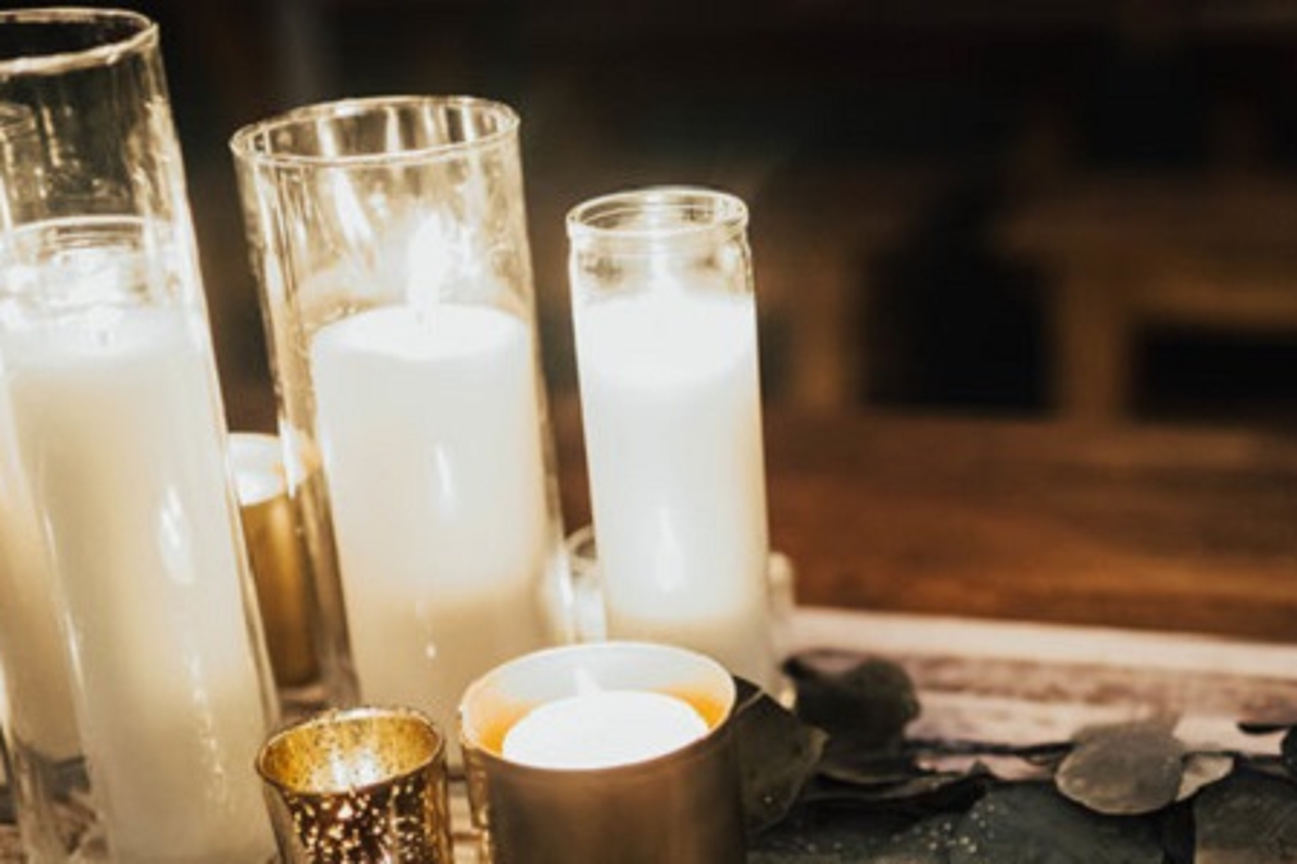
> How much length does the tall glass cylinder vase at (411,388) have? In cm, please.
about 18.0 cm
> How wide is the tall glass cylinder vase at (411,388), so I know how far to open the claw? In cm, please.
about 7.6 cm
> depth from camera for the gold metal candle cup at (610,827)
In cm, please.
about 71.4 cm
